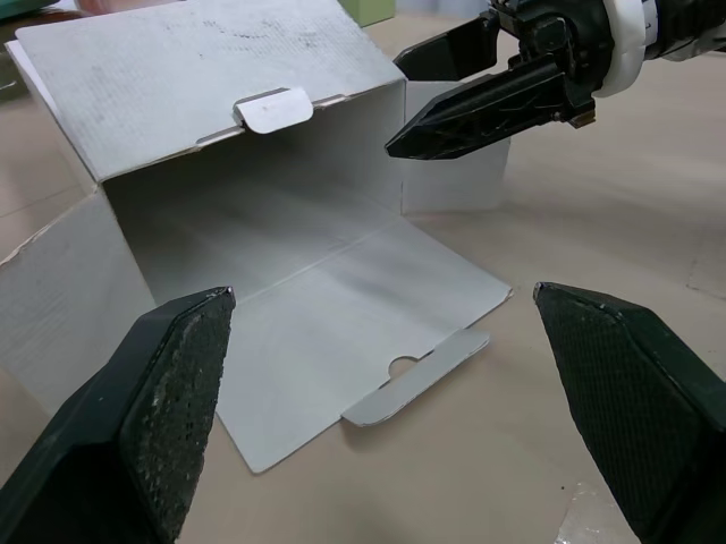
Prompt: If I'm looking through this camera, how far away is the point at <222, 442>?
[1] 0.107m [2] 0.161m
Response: 2

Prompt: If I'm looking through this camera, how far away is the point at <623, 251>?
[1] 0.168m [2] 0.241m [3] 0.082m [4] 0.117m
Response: 2

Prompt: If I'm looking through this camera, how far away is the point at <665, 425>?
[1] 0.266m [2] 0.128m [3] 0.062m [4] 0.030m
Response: 3

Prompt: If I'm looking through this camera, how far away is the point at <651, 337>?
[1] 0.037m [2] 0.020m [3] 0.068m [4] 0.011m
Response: 3

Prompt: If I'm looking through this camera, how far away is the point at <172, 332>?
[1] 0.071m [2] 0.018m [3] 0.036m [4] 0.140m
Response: 1

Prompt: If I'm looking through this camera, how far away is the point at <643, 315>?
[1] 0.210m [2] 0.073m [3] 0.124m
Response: 2

